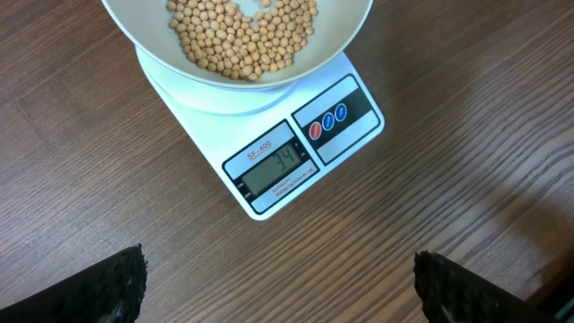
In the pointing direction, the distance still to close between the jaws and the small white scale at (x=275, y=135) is 16.2 cm.
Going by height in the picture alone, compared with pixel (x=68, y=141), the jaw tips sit lower.
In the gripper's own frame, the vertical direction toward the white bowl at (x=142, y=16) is up.
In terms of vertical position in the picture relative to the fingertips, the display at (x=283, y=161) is further up.
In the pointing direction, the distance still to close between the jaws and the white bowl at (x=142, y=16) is 14.2 cm.
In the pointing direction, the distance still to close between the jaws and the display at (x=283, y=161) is 15.5 cm.
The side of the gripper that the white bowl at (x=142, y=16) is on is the left.
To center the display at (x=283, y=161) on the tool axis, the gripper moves 0.2 cm to the left and 3.7 cm down.
